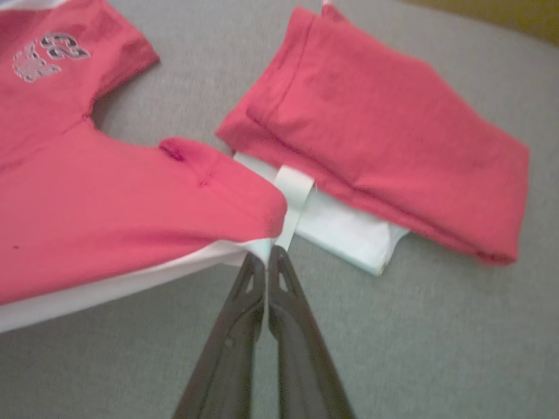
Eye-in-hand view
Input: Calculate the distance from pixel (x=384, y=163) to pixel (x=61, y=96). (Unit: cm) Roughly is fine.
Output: My estimate is 27 centimetres.
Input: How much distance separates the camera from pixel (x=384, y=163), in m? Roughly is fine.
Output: Somewhere near 0.22 metres.
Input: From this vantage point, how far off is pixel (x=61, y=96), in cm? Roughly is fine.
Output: Roughly 23 centimetres from the viewpoint.
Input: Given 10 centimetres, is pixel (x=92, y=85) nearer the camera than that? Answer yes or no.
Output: No.
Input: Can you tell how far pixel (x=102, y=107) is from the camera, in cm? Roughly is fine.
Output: Roughly 25 centimetres.
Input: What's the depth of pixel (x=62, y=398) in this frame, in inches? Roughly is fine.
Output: 7 inches.
